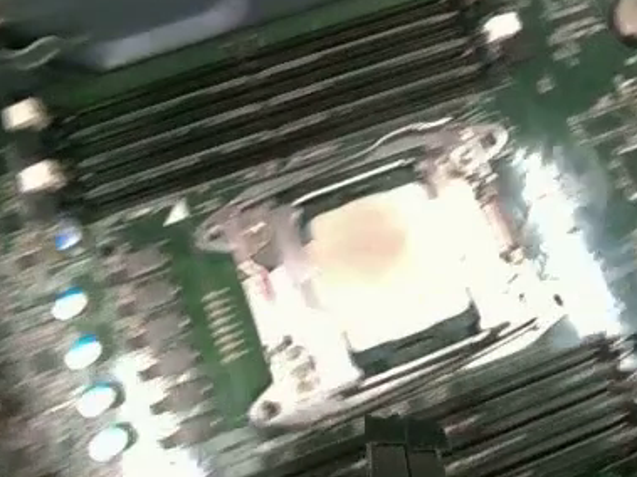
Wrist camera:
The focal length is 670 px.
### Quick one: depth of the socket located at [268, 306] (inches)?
8.1

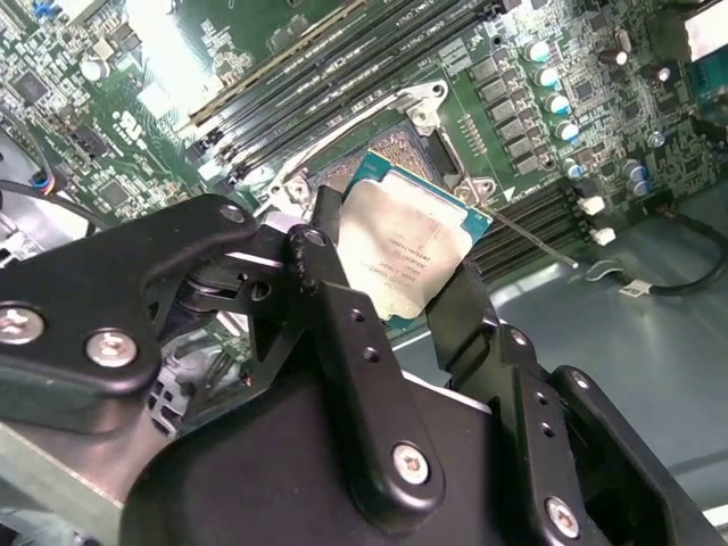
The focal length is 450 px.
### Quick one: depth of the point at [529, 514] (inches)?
2.6

